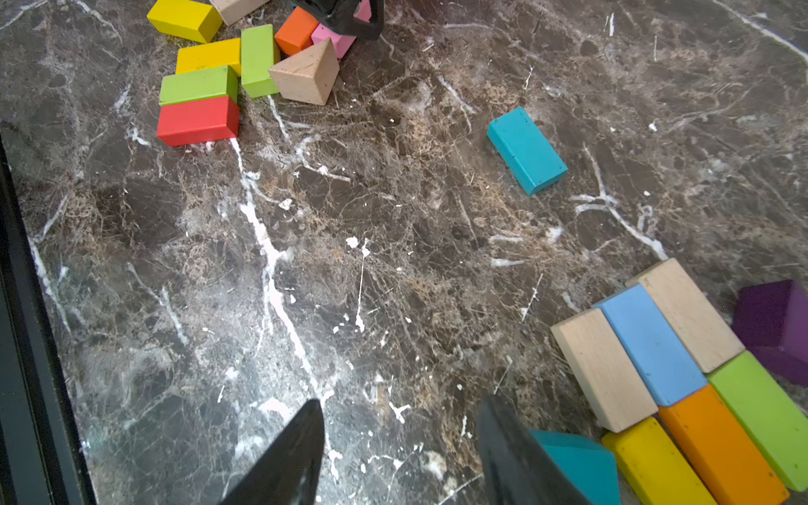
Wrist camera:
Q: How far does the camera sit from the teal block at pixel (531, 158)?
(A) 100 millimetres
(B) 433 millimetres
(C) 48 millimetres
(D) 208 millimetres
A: D
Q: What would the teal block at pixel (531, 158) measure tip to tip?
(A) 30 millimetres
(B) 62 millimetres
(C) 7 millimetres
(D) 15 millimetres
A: B
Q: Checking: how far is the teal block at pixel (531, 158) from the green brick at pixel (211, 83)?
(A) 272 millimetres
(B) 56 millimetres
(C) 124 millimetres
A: A
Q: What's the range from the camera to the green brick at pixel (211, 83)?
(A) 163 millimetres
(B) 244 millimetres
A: B
